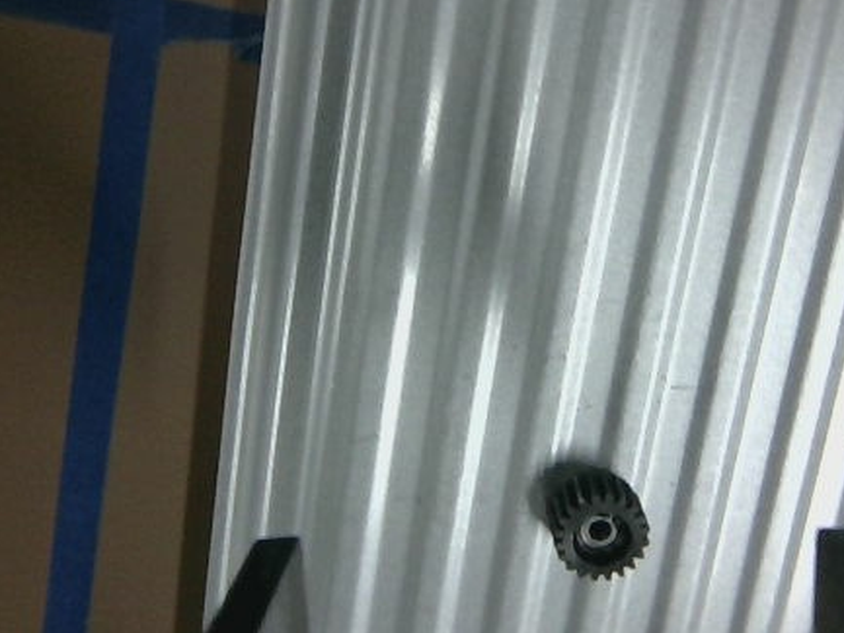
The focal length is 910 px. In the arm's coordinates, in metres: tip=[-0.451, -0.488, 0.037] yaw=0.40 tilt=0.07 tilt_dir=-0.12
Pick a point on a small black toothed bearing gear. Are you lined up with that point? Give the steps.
Small black toothed bearing gear: at (597, 522)
Going straight down, the gripper lands at: (525, 449)
Error right in the image: about 0.016 m
Error up in the image: about -0.016 m
Image right, in the arm's axes = (cos(yaw), sin(yaw)) = (cos(0.40), sin(0.40)) = (0.921, 0.389)
Image up, in the arm's axes = (-sin(yaw), cos(yaw)) = (-0.389, 0.921)
Move = error right * image right + error up * image up = 0.016 * (0.921, 0.389) + (-0.016) * (-0.389, 0.921) = (0.021, -0.009) m
Goal = tip + move = (-0.451, -0.488) + (0.021, -0.009) = (-0.430, -0.497) m
Length of the move = sqrt(0.021^2 + (-0.009)^2) = 0.023 m
Lined up (within 0.02 m)? 0.023 >= 0.02, so no
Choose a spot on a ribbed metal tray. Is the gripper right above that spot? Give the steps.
Ribbed metal tray: at (681, 139)
Going straight down, the gripper lands at: (525, 449)
Error right in the image: about 0.034 m
Error up in the image: about 0.071 m
Image right, in the arm's axes = (cos(yaw), sin(yaw)) = (cos(0.40), sin(0.40)) = (0.921, 0.389)
Image up, in the arm's axes = (-sin(yaw), cos(yaw)) = (-0.389, 0.921)
Move = error right * image right + error up * image up = 0.034 * (0.921, 0.389) + 0.071 * (-0.389, 0.921) = (0.004, 0.079) m
Goal = tip + move = (-0.451, -0.488) + (0.004, 0.079) = (-0.447, -0.409) m
Length of the move = sqrt(0.004^2 + 0.079^2) = 0.079 m
Lined up (within 0.02 m)? 0.079 >= 0.02, so no
